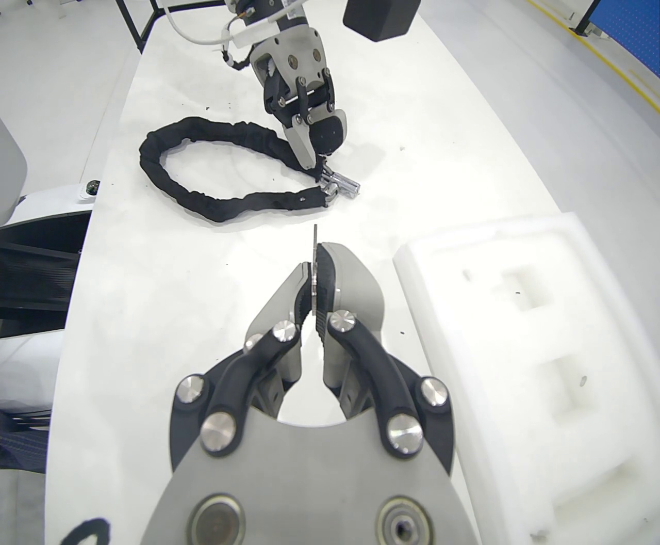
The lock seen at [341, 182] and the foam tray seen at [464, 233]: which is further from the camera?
the lock
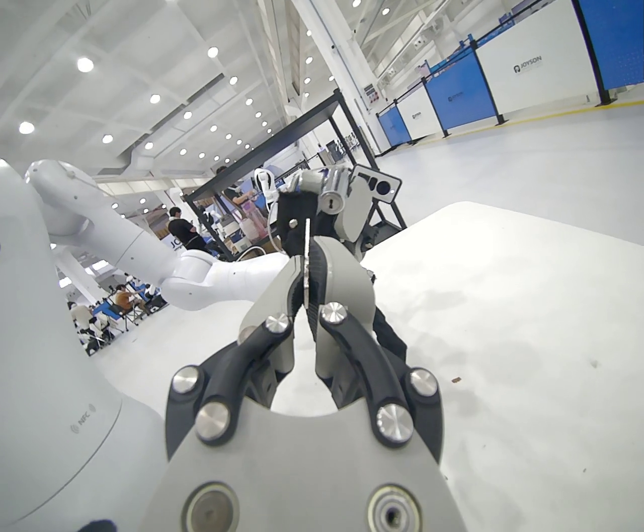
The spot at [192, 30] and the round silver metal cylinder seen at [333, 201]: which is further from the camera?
the spot at [192, 30]
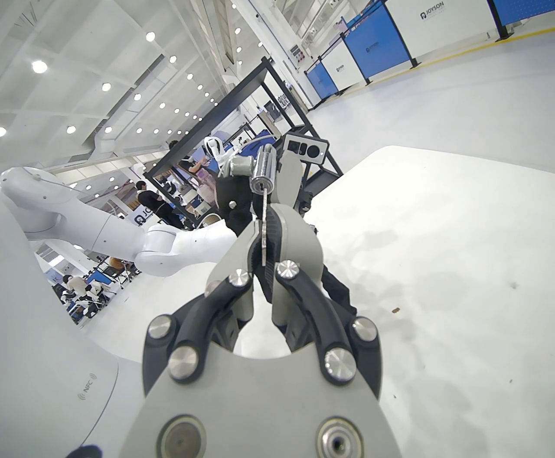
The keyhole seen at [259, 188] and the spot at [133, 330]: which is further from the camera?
the spot at [133, 330]
